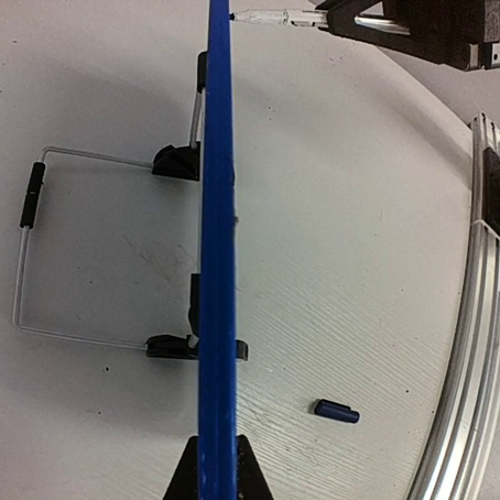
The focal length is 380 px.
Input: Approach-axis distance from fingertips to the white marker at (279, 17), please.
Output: roughly 0.147 m
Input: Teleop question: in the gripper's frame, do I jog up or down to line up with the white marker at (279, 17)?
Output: up
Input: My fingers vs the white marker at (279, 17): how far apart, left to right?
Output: right by 0.030 m
